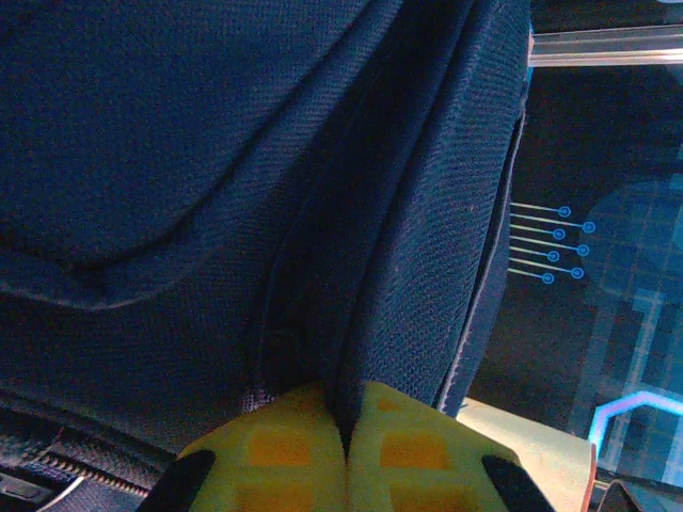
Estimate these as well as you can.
1. ok so the spot at 652,143 and the spot at 378,212, which one is further away from the camera in this shot
The spot at 652,143
2. Identify the one closer to the camera: the spot at 326,147 or the spot at 494,405.
The spot at 326,147
3. Determine the additional camera distance of the spot at 388,52 over the spot at 14,225. Roughly is fine.
About 3 centimeters
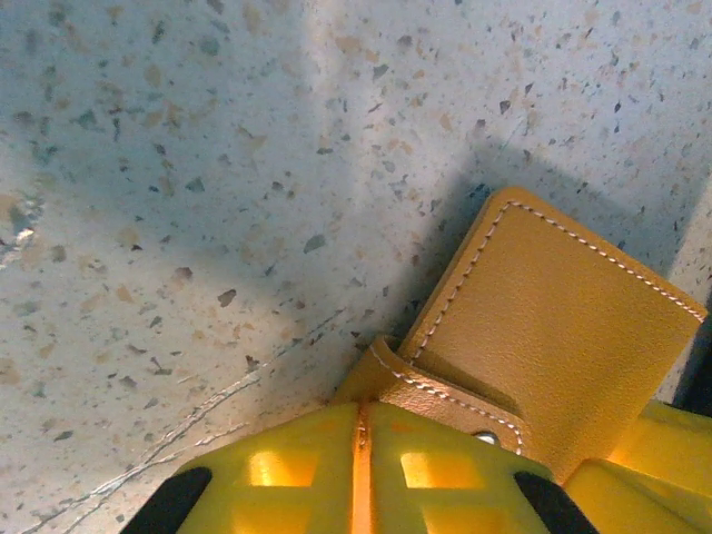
4. ok so the spot at 609,149 and the spot at 470,92, which one is further away from the camera in this shot
The spot at 609,149
5. Identify the one closer to the camera: the spot at 218,411 or the spot at 688,68.
The spot at 218,411
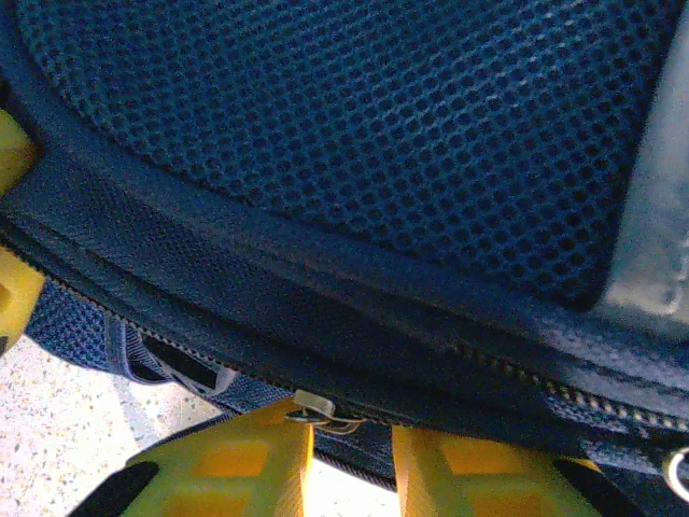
6. Identify the one closer to the camera: the spot at 39,406 or the spot at 560,437.
The spot at 560,437
